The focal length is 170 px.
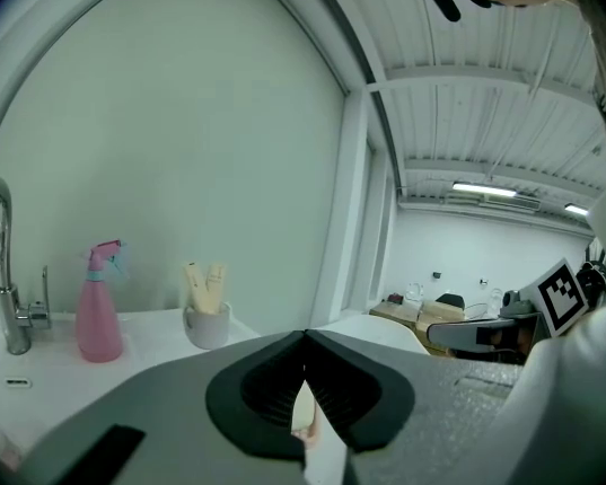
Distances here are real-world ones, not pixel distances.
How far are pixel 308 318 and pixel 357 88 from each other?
2159 mm

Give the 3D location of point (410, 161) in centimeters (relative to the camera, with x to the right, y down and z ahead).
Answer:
(190.5, -144.5, 256.6)

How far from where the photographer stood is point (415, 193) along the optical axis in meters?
3.575

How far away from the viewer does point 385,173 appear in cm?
210.8

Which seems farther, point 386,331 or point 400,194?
point 400,194

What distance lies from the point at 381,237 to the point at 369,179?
103.6 centimetres

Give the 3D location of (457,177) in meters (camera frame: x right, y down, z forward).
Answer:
(2.794, -1.182, 2.330)

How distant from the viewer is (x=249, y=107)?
620mm

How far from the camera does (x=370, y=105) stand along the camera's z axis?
1.499 meters

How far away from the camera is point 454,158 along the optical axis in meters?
2.144

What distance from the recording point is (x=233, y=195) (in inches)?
25.00

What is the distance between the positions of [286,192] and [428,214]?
4062mm

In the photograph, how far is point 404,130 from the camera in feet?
6.554

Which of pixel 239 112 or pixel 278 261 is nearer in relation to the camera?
pixel 239 112

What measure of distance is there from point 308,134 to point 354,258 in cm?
148.3

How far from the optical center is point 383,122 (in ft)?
5.832

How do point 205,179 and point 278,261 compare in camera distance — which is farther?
point 278,261

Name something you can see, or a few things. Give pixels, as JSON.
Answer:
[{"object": "soap", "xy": [301, 407]}]
